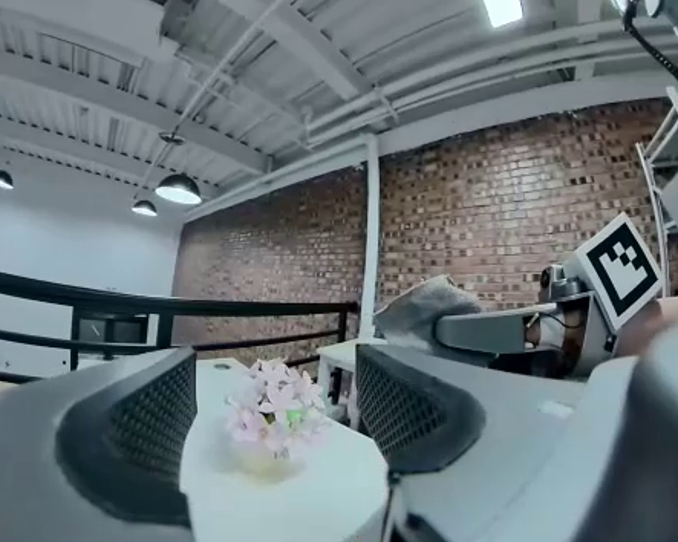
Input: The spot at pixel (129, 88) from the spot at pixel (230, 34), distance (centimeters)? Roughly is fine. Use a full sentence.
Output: The distance of the spot at pixel (129, 88) from the spot at pixel (230, 34) is about 149 centimeters.
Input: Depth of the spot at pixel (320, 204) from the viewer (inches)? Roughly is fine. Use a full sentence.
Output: Along the camera's viewing axis, the spot at pixel (320, 204) is 102 inches out.
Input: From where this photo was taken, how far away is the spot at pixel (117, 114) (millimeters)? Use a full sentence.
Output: Along the camera's viewing axis, the spot at pixel (117, 114) is 1419 millimeters out.
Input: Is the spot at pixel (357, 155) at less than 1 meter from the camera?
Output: nope
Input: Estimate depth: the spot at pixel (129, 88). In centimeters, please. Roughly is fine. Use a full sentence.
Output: The spot at pixel (129, 88) appears at a camera distance of 139 centimeters.
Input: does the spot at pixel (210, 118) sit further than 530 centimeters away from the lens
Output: nope
